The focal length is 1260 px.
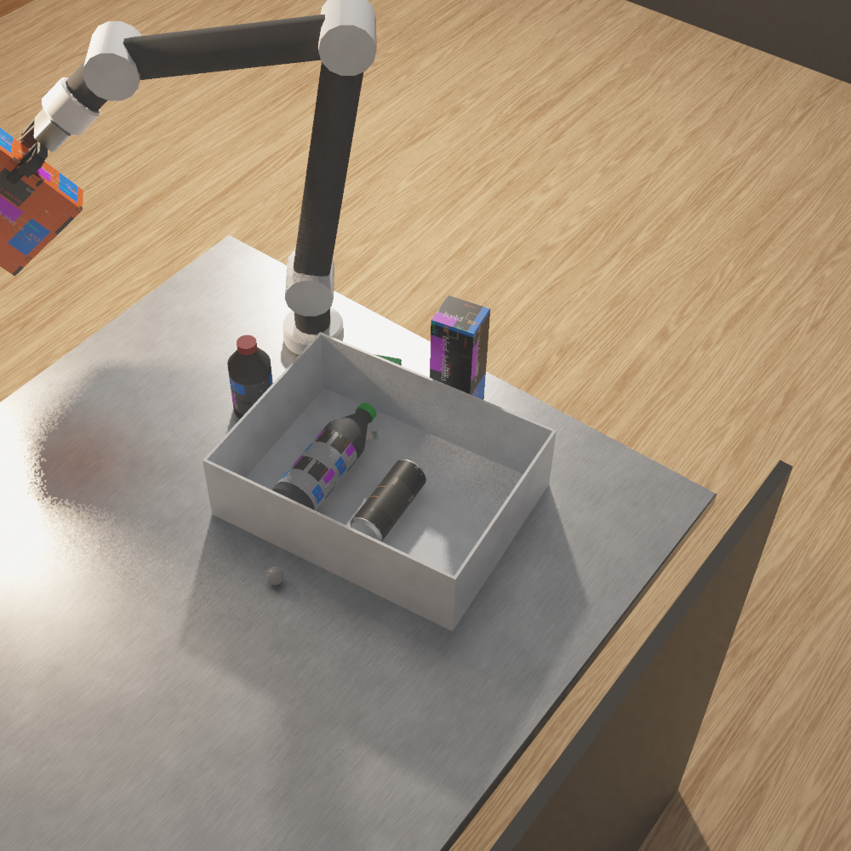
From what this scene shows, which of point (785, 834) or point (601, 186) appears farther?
point (601, 186)

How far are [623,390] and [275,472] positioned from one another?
1533mm

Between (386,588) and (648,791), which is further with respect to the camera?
(648,791)

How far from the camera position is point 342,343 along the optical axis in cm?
190.9

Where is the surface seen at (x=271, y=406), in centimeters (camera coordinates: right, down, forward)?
(-22.8, -2.8, 186.3)

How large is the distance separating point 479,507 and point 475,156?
225.9 cm

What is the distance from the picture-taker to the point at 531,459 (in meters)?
1.861

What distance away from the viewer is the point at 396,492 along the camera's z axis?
1799 mm

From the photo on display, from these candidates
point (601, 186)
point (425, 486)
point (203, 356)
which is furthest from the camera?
point (601, 186)

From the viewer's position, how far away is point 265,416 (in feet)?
6.098

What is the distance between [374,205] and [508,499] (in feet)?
7.101

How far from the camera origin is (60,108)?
1.749m

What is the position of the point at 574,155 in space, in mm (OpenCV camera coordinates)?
(463, -838, 3906)

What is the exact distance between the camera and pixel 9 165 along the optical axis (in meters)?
1.785

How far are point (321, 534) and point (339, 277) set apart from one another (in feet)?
6.155

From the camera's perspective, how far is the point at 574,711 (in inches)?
102.38

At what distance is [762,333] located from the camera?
11.079 ft
